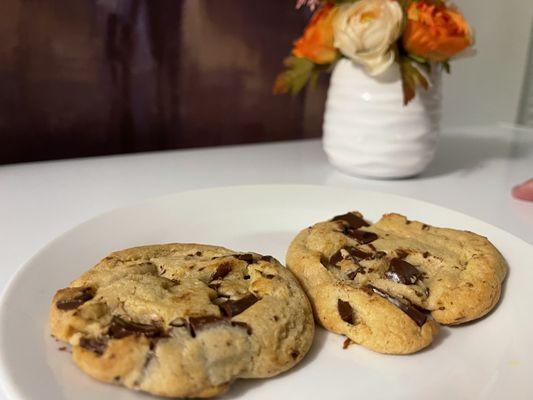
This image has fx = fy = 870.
[request] Give me the width of the white ceramic vase, please. No need to be exact. Spell it out.
[reply] Eight centimetres
